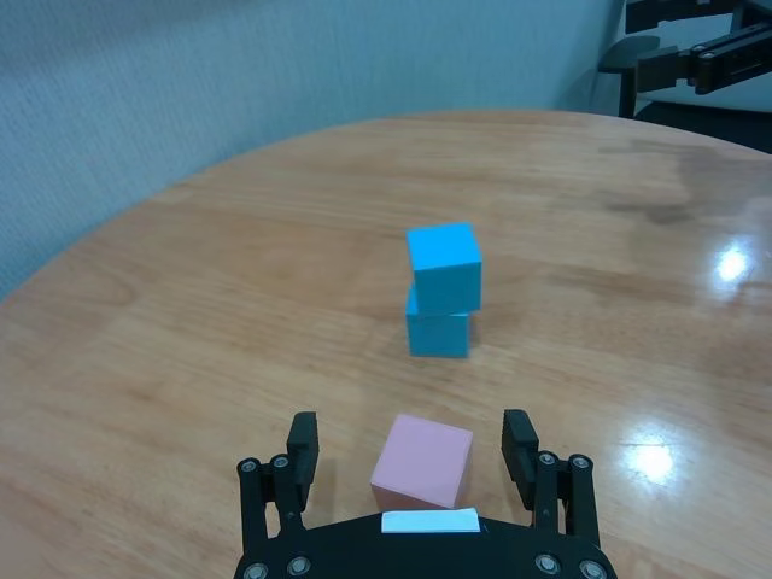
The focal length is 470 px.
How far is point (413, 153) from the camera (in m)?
0.417
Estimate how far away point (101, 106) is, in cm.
37.2
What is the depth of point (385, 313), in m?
0.269
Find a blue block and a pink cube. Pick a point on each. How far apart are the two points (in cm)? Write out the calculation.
Blue block: pixel (446, 258), depth ~ 20.3 cm
Pink cube: pixel (419, 473), depth ~ 16.2 cm
Difference across the image ~ 7.8 cm
Depth difference = 20.3 - 16.2 = 4.1 cm
Distance = sqrt(difference across the image**2 + depth difference**2) = sqrt(7.8**2 + 4.1**2) = 8.8 cm
